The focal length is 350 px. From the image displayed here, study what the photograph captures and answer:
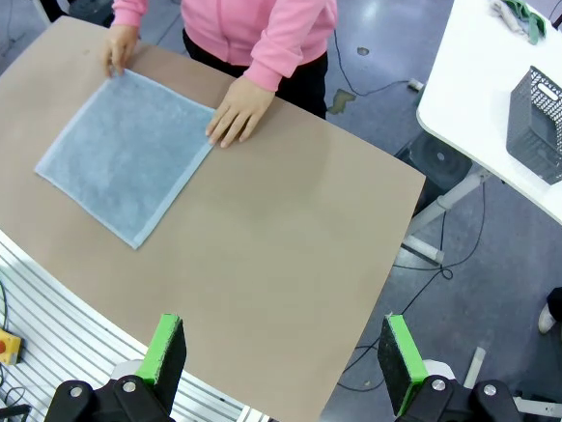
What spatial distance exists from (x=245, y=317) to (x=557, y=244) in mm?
2134

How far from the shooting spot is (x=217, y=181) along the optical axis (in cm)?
69.8

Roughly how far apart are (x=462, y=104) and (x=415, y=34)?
1729mm

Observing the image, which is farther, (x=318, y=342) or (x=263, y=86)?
(x=263, y=86)

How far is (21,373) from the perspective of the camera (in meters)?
0.629

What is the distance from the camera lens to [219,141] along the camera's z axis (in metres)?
0.730

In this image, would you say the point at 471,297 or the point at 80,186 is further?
the point at 471,297

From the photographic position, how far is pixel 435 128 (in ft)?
2.666

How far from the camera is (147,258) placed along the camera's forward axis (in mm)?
631

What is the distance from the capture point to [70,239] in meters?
0.626

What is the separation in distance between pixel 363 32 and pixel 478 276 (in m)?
1.710

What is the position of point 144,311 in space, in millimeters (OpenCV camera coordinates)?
(-254, 184, 596)

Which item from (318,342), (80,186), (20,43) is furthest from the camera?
(20,43)

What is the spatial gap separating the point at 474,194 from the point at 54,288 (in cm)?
198.8

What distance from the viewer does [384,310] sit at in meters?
1.528

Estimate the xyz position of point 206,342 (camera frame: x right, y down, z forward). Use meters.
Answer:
(-0.135, 0.235, 0.589)

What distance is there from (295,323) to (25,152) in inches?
29.09

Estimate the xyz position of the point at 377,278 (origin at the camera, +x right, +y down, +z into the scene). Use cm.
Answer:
(18.8, 13.2, 65.9)

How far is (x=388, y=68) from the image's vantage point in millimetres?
2024

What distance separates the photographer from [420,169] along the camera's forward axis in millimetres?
1290

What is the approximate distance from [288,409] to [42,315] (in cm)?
61.9

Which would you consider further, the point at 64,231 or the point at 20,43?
the point at 20,43

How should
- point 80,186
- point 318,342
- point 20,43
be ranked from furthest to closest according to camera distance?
1. point 20,43
2. point 80,186
3. point 318,342
